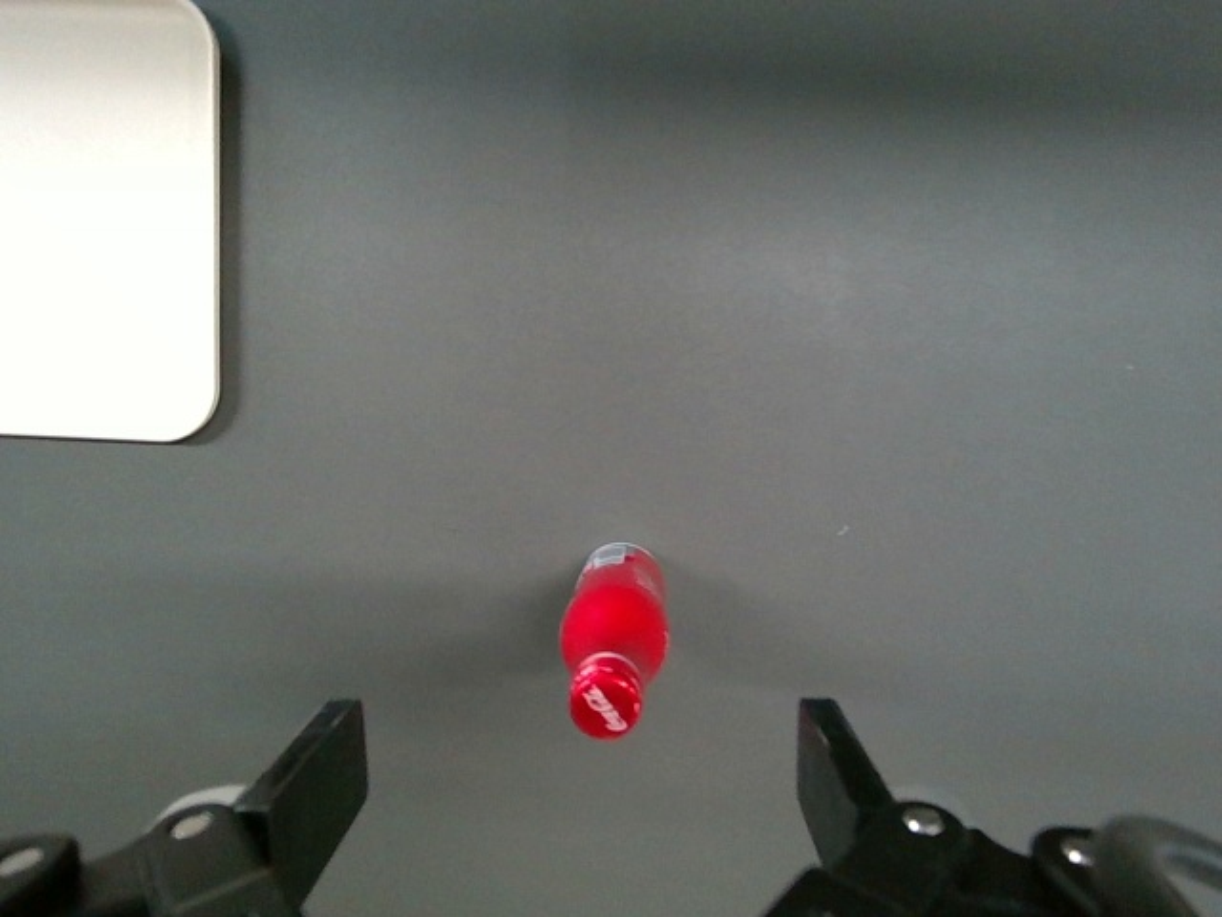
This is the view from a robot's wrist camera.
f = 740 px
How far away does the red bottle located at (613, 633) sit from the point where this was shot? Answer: 32.9 cm
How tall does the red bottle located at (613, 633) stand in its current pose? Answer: 17.6 cm
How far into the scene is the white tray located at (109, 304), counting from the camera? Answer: 45.2 cm
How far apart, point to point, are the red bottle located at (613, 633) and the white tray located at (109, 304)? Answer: 37.9 cm
